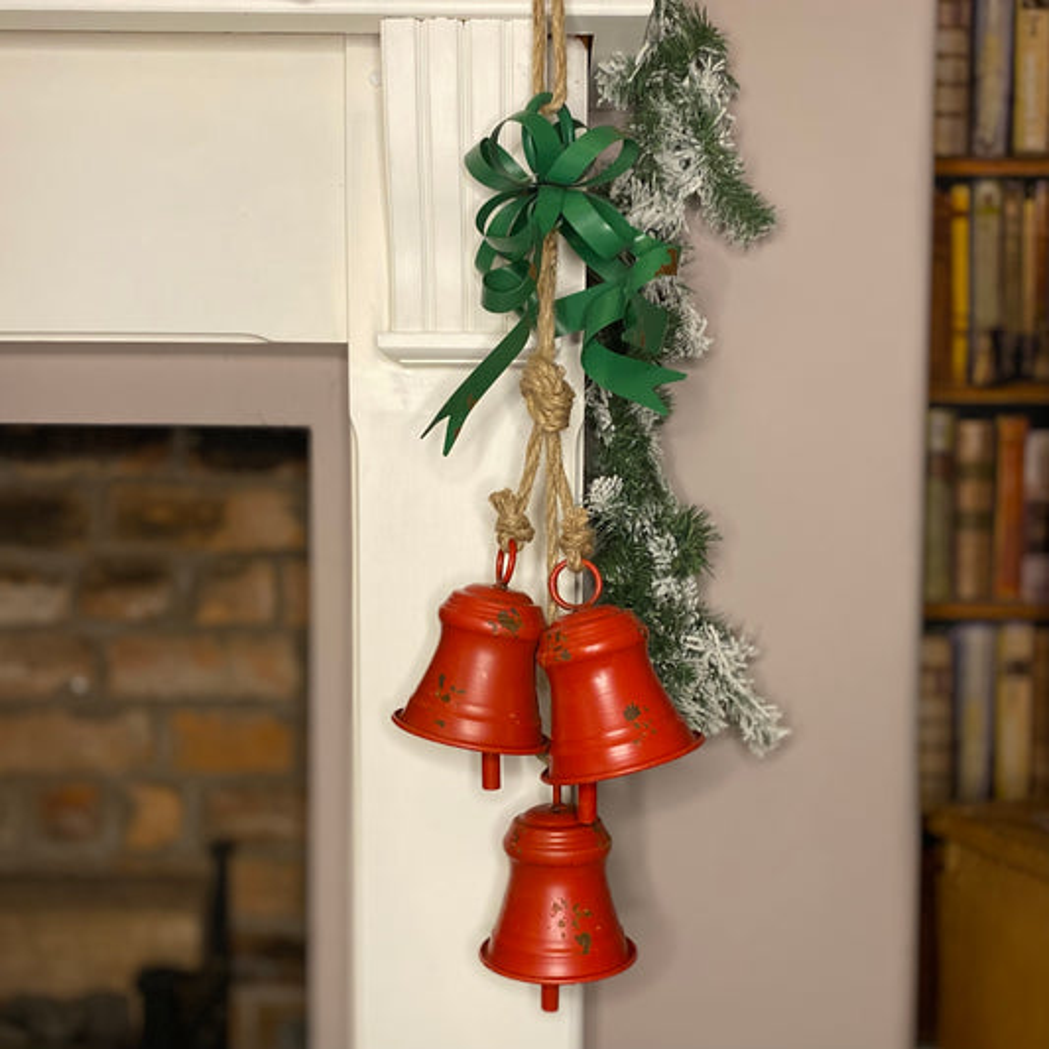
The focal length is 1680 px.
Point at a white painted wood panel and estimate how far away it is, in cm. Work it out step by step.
Position in the image: (435, 176)
Edge pixels: (428, 361), (467, 22)
Size in pixels = √((467 − 428)² + (361 − 22)²) = 341 px
Real size ≈ 21.9 cm
Distance from the camera = focal length × real size / size in pixels = 1680 × 21.9 / 341 = 107.9 cm
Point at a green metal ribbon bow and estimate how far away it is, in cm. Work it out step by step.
Position in the image: (585, 237)
Edge pixels: (538, 95), (597, 382)
Size in pixels = √((597 − 538)² + (382 − 95)²) = 293 px
Real size ≈ 18.1 cm
Distance from the camera = focal length × real size / size in pixels = 1680 × 18.1 / 293 = 103.8 cm
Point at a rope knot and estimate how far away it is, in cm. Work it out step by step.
Position in the image: (548, 394)
Edge pixels: (534, 355), (557, 431)
Size in pixels = √((557 − 534)² + (431 − 355)²) = 79 px
Real size ≈ 5.0 cm
Distance from the camera = focal length × real size / size in pixels = 1680 × 5.0 / 79 = 106.3 cm
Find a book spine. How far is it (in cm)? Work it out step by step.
Position in the image: (959, 280)
Edge pixels: (959, 384), (961, 184)
Size in pixels = √((961 − 959)² + (384 − 184)²) = 200 px
Real size ≈ 22.0 cm
Distance from the camera = focal length × real size / size in pixels = 1680 × 22.0 / 200 = 184.8 cm
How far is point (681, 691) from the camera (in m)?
1.154
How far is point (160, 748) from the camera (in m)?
1.647
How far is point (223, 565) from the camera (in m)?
1.628
